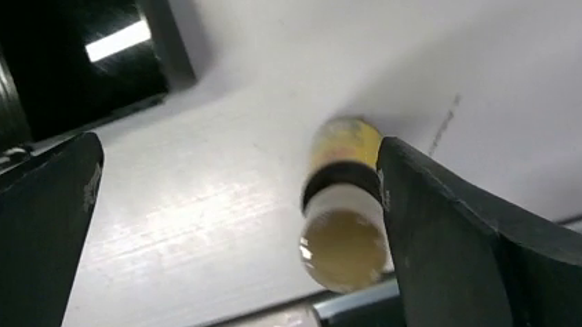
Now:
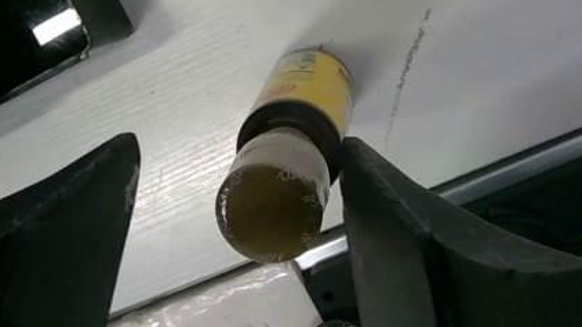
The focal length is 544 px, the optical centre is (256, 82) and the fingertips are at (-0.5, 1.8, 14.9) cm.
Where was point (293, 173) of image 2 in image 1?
[367, 218]
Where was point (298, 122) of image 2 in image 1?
[357, 180]
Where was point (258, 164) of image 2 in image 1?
[342, 209]
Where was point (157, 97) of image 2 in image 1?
[209, 145]
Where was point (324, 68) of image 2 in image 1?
[370, 136]
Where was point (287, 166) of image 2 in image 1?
[362, 212]
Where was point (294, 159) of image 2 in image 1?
[369, 209]
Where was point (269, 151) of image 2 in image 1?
[349, 200]
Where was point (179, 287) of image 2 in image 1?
[204, 323]
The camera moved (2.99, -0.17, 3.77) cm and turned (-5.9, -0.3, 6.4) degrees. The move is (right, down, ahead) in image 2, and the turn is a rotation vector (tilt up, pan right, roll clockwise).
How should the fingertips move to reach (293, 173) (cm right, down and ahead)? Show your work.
Match in image 1: (367, 218)
Lens distortion: small
With the camera's turn undone = (367, 218) rotated by (5.9, 0.3, -6.4) degrees = (379, 147)
Parallax in x = 379 - 293 = 86 px
Pixels from centre = 379 - 256 = 123 px
Depth = (focal length × move right - pixels from centre × move ahead) / parallax = (544 × 2.99 - 123 × 3.77) / 86 = (1626.56 - 463.71) / 86 = 1162.85 / 86 = 13.5 cm
Right of the camera = (x - centre x) × depth / focal length = (293 - 256) × 13.5 / 544 = 0.9 cm
Down from the camera = (y - centre y) × depth / focal length = (173 - 82) × 13.5 / 544 = 2.3 cm
From the fingertips = (right, down, depth) - fingertips = (0.9, 2.3, 13.5) - (-0.5, 1.8, 14.9) = (1.4, 0.5, -1.4) cm
Between the fingers? yes
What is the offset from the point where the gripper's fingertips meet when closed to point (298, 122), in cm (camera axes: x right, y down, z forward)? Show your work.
Match in image 1: (357, 180)
Lens distortion: small
With the camera's turn undone = (357, 180) rotated by (5.9, 0.3, -6.4) degrees = (366, 111)
Parallax in x = 366 - 298 = 68 px
Pixels from centre = 366 - 256 = 110 px
Depth = (focal length × move right - pixels from centre × move ahead) / parallax = (544 × 2.99 - 110 × 3.77) / 68 = (1626.56 - 414.7) / 68 = 1211.86 / 68 = 17.8 cm
Right of the camera = (x - centre x) × depth / focal length = (298 - 256) × 17.8 / 544 = 1.4 cm
Down from the camera = (y - centre y) × depth / focal length = (122 - 82) × 17.8 / 544 = 1.3 cm
From the fingertips = (right, down, depth) - fingertips = (1.4, 1.3, 17.8) - (-0.5, 1.8, 14.9) = (1.9, -0.5, 2.9) cm
Between the fingers? no
